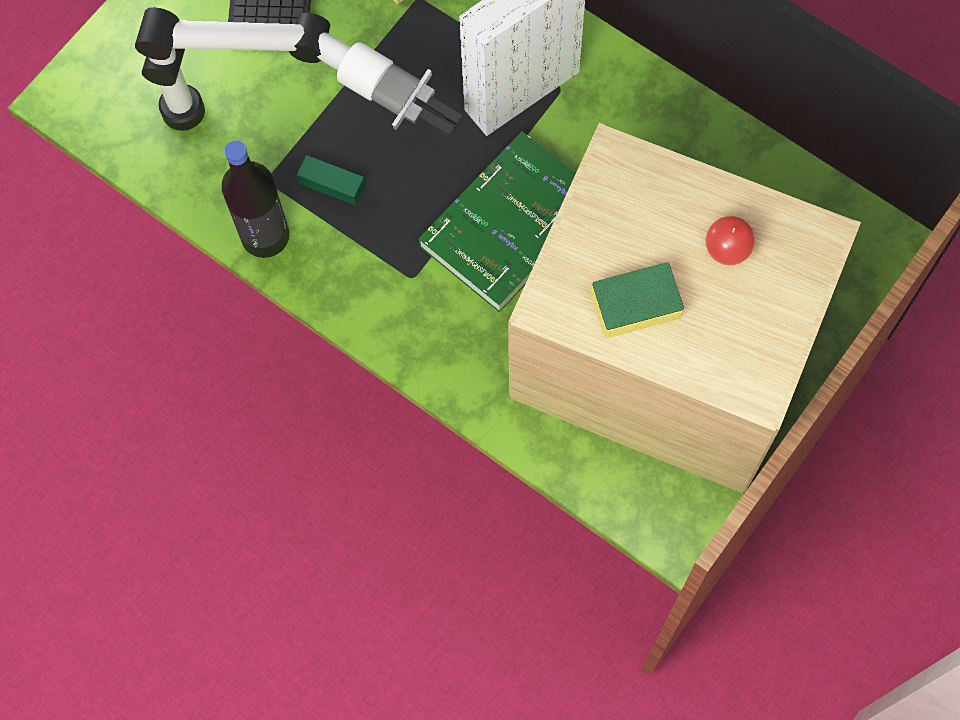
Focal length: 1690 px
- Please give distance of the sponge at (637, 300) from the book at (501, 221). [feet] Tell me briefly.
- 1.5 ft or so.
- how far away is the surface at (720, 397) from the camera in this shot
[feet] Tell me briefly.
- 7.2 ft.
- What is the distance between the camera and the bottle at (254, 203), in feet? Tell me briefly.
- It's 8.0 ft away.
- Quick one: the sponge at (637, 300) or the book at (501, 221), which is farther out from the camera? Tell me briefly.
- the book
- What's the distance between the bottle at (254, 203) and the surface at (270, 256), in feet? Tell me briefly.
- I get 0.6 ft.
